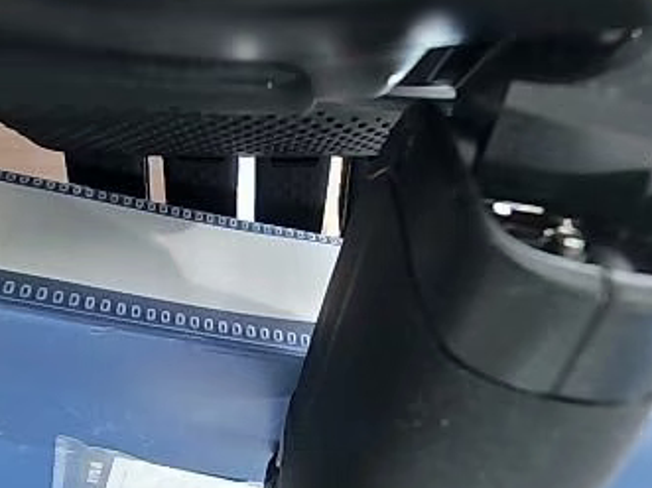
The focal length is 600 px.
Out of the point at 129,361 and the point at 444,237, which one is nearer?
the point at 444,237

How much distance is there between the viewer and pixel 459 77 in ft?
0.21

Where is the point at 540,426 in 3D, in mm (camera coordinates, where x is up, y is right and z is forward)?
(-18, 20, 60)

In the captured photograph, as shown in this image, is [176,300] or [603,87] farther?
[176,300]

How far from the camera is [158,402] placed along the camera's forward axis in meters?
0.10

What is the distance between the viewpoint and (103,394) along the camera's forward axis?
10.0 centimetres

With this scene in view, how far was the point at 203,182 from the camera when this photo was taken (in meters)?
0.12

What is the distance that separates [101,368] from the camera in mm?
98

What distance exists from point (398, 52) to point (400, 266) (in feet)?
0.07

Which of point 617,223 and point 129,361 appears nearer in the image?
point 617,223

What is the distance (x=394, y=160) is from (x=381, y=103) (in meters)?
0.02

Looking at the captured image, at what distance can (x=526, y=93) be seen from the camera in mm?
58

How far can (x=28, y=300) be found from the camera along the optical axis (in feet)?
0.30

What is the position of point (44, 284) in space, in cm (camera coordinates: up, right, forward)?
(-0.7, -4.7, 9.7)

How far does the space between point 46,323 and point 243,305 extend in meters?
0.03

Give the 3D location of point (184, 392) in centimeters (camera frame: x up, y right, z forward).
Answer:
(-2.5, -2.4, 9.9)

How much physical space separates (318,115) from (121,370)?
0.174 ft

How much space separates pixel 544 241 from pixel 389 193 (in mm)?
16

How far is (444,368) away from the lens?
6.0 cm

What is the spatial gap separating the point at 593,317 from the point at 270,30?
0.124 feet

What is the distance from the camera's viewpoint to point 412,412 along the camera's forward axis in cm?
6.3
